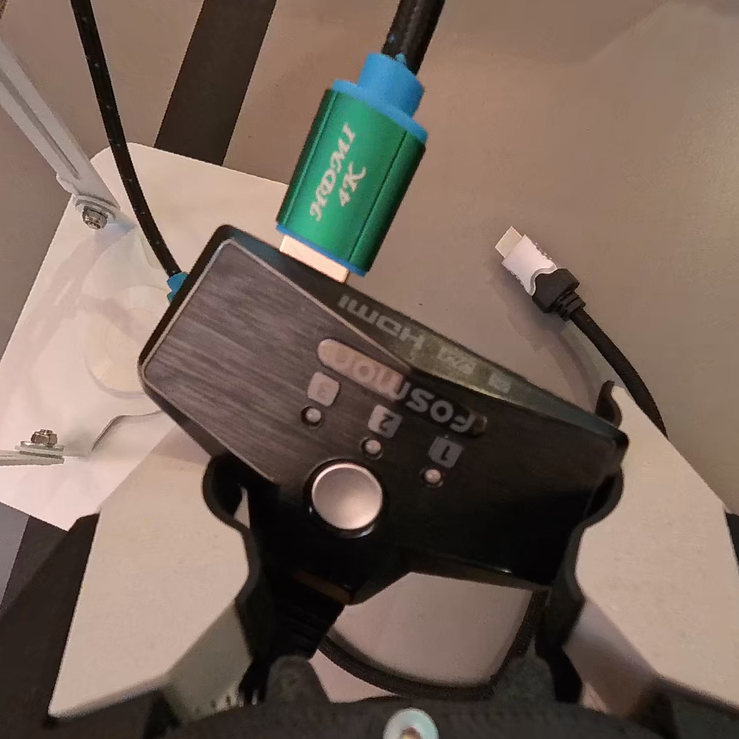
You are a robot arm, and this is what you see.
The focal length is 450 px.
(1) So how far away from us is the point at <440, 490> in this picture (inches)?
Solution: 3.4
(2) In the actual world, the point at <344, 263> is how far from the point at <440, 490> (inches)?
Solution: 1.9
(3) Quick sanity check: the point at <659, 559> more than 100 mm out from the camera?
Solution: No
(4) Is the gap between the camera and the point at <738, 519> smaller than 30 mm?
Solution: No
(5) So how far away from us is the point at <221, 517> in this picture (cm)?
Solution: 8.4
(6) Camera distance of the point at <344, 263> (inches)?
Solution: 3.5
